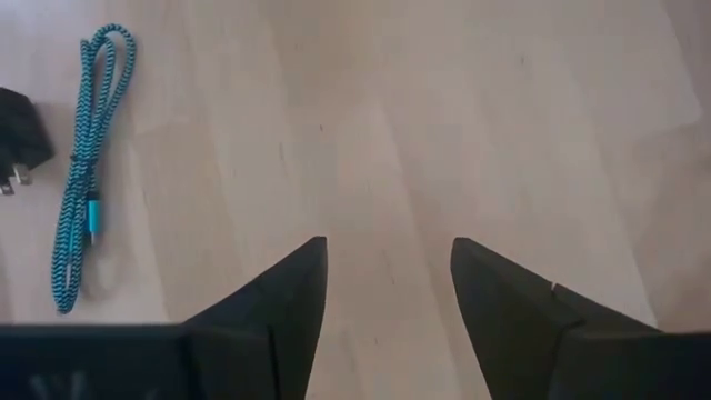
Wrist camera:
Input: Work out how far the point at (643, 173) is from the camera's viewpoint. Measure in cm.
Output: 17.9 cm.
Input: distance from camera to the point at (584, 59), in cm?
Output: 18.4 cm.
Input: Say the depth of the point at (426, 320). Measure in cm.
Output: 18.9 cm.
Input: In this picture, how far from the camera is the point at (229, 99), in cm?
Output: 19.9 cm.
Input: Depth of the point at (368, 139) from the viewer, in cm?
Output: 19.3 cm.
Input: What's the distance between the point at (398, 287) and the point at (368, 139), in cm?
Output: 8.0 cm.
Input: how far away is the point at (398, 287) from the camera in this shot
Measure in cm.
Output: 19.2 cm.
Input: What distance separates the point at (297, 356) from the camera, in cm?
Output: 7.4 cm.
